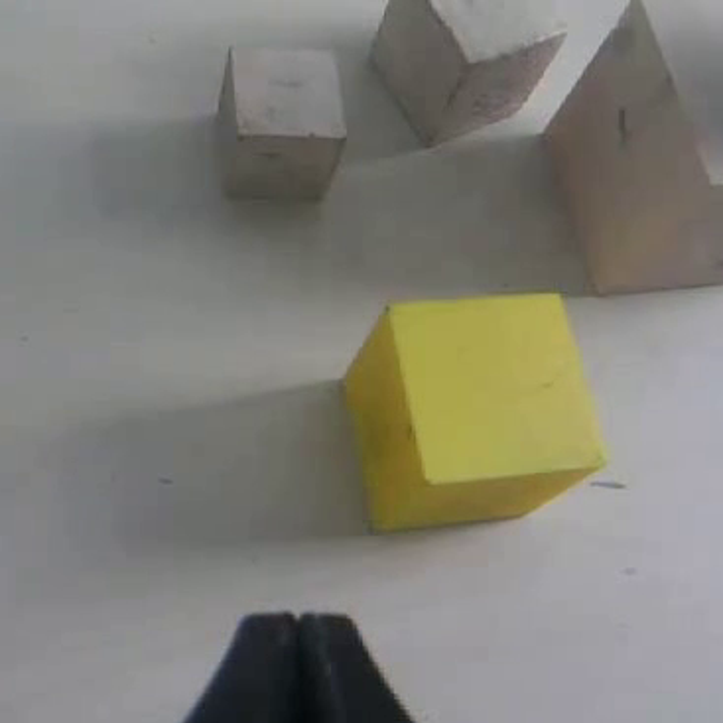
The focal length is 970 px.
Is pulling the slightly smaller wood cube seen at (284, 132) to the right in the photo a way to move it away from the small wood cube seen at (463, 64)?
A) no B) yes
A

Facing the camera, which way do I nudge the slightly smaller wood cube seen at (284, 132) so it gets nearer the small wood cube seen at (463, 64), my left or right?
A) right B) left
B

